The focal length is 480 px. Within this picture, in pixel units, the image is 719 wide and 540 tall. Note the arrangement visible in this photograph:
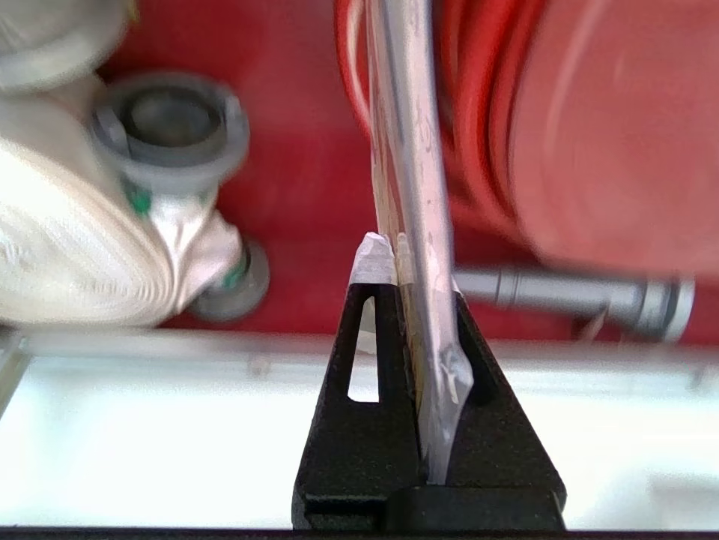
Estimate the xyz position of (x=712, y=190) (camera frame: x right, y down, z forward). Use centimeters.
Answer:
(19.7, -4.4, 26.9)

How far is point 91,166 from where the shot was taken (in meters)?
0.333

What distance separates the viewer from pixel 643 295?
512 mm

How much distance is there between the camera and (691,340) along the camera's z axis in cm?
55.0

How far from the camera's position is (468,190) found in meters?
0.328

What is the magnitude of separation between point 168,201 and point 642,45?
319 mm

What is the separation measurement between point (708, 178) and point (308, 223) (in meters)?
0.388

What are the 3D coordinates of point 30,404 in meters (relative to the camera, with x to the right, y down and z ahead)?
(-0.309, 0.126, 0.448)

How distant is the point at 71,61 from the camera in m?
0.255

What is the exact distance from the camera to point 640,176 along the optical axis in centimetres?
26.7

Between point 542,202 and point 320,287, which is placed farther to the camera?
point 320,287

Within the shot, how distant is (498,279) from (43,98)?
0.426 m

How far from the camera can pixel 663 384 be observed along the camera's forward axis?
0.510 metres

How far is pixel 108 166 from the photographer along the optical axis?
0.339 meters

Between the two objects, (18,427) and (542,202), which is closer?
(542,202)

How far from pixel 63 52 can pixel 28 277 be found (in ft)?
0.803

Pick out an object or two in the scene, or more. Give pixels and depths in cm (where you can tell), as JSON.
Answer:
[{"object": "card", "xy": [407, 149]}, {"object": "reel", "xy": [662, 135], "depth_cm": 24.1}, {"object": "grey nozzle", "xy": [572, 296], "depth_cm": 51.6}, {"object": "grey hose coupling", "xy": [172, 127], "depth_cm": 35.4}]
